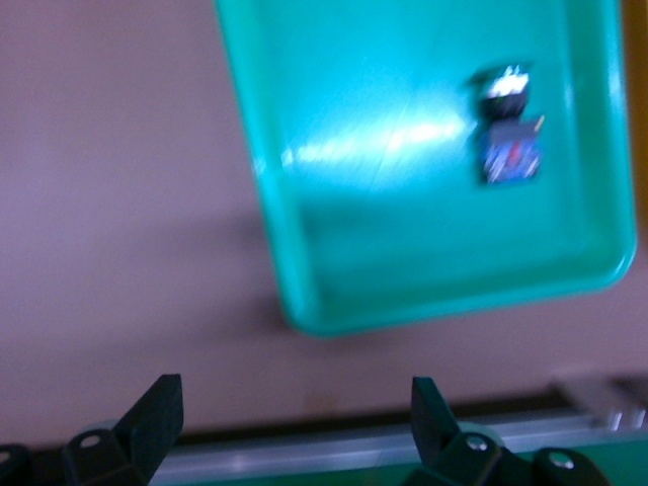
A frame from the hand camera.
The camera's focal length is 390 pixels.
The green tray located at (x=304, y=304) is at a depth of 30 cm.
